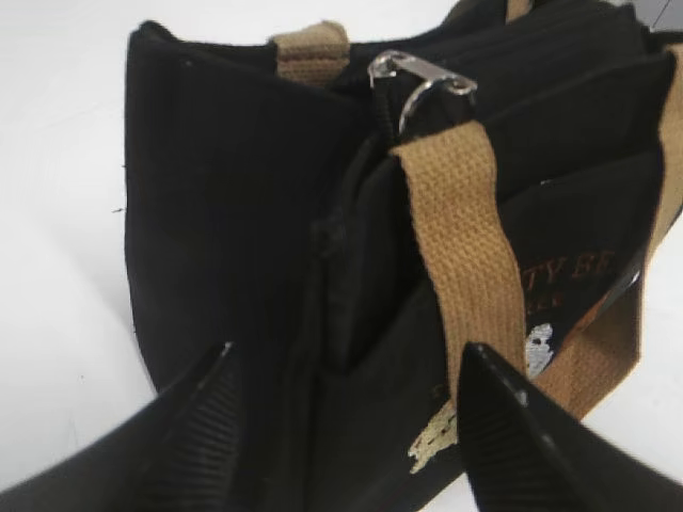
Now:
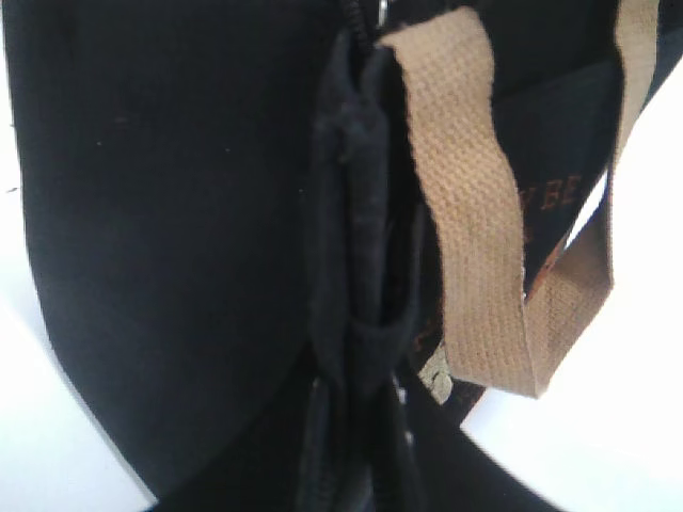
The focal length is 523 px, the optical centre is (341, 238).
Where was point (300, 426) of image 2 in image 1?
on the gripper
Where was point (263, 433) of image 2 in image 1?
on the gripper
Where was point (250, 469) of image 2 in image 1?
on the gripper
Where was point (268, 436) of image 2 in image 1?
on the gripper
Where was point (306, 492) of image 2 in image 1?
on the gripper
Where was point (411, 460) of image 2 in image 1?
on the gripper
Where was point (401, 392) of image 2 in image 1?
on the gripper
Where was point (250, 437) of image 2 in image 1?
on the gripper
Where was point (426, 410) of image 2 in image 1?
on the gripper
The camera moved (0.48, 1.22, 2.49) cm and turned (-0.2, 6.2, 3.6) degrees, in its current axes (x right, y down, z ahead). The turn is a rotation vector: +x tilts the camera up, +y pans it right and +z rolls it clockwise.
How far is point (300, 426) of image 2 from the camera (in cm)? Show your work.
In image 1: it moves with the camera, so can't triangulate
Estimated depth ≈ 8.2 cm
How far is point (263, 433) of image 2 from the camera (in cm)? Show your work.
In image 1: it moves with the camera, so can't triangulate
Estimated depth ≈ 8.1 cm
